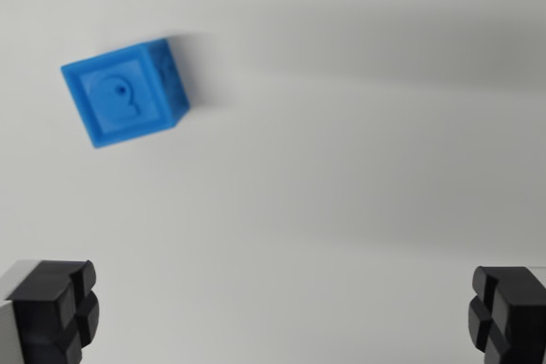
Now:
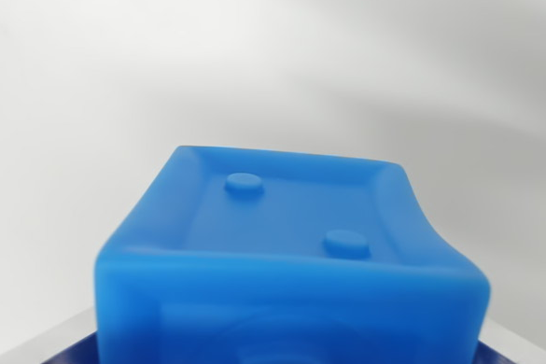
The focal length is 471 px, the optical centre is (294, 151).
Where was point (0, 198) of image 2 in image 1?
[78, 222]
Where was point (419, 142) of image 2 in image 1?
[311, 113]
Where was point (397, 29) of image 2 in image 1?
[272, 51]
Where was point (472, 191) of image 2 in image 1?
[356, 134]
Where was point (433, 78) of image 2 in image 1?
[305, 73]
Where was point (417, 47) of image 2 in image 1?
[288, 58]
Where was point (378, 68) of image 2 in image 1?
[270, 77]
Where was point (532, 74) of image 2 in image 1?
[363, 52]
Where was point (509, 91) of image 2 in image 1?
[353, 66]
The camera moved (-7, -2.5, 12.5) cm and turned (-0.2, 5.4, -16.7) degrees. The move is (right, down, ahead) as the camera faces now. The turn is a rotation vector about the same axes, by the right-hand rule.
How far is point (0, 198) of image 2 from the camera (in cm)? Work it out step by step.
In image 1: (78, 222)
Lens distortion: small
With the camera's turn undone = (78, 222) rotated by (0.2, -5.4, 16.7) degrees = (10, 149)
Shift in y = 149 - 198 = -49 px
Pixels from centre = 149 - 151 = -2 px
Depth = (focal length * move down - pixels from centre * move ahead) / shift = (471 * (-2.5) - (-2) * 12.5) / (-49) = (-1177.5 - (-25)) / (-49) = -1152.5 / (-49) = 23.5 cm
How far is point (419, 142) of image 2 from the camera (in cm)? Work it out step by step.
In image 1: (311, 113)
Lens distortion: small
With the camera's turn undone = (311, 113) rotated by (0.2, -5.4, 16.7) degrees = (278, 111)
Shift in x = 278 - 419 = -141 px
Pixels from centre = 278 - 294 = -16 px
Depth = (focal length * move right - pixels from centre * move ahead) / shift = (471 * (-7) - (-16) * 12.5) / (-141) = (-3297 - (-200)) / (-141) = -3097 / (-141) = 22.0 cm
